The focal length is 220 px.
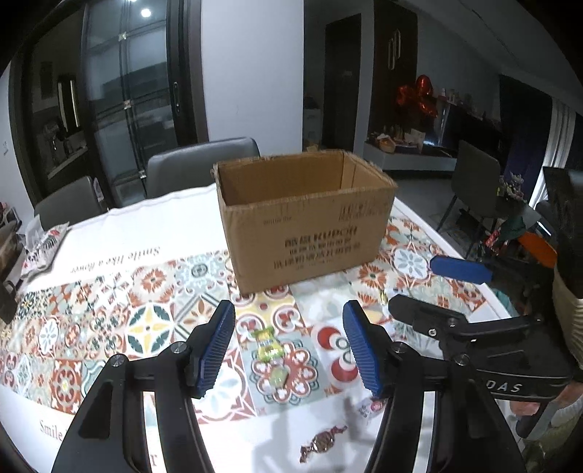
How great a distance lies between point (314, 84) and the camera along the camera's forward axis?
2.800 meters

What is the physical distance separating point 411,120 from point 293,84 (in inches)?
73.22

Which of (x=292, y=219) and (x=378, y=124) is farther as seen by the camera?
(x=378, y=124)

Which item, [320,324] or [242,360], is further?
[320,324]

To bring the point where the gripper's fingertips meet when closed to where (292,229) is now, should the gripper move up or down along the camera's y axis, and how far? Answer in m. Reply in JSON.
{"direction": "up", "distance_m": 0.056}

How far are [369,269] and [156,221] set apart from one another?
0.488 meters

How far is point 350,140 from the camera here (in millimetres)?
2640

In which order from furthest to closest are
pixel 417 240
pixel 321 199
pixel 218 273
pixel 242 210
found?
pixel 417 240 → pixel 218 273 → pixel 321 199 → pixel 242 210

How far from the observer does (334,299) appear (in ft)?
1.049

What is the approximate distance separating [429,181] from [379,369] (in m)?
3.165

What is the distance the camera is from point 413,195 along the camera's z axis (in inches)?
83.93

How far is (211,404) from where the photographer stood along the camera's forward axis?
0.202 meters

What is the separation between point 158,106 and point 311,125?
2.720 m

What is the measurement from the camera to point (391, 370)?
68mm

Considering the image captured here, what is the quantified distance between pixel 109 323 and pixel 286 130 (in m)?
1.368

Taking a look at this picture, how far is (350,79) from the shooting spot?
217.6 centimetres

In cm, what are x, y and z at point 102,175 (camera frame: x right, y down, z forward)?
(-129.4, -50.2, 108.9)

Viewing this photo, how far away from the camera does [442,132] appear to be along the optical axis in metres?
2.362

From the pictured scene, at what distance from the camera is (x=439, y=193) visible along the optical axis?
2.228m

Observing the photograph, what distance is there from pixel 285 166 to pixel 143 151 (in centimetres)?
133.4

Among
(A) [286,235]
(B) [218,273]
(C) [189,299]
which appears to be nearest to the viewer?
(A) [286,235]

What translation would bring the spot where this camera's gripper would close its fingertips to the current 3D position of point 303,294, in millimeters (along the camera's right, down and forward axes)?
(22, 36, 197)

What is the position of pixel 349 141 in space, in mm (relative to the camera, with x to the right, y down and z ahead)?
(810, -1410, 2661)

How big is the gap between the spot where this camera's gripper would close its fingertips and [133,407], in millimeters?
100

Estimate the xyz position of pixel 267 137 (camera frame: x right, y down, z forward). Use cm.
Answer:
(-13.3, -68.9, 128.3)

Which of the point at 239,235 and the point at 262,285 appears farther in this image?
the point at 262,285

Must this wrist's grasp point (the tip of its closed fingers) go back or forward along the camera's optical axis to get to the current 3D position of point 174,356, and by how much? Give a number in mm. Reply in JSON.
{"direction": "back", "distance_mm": 60}
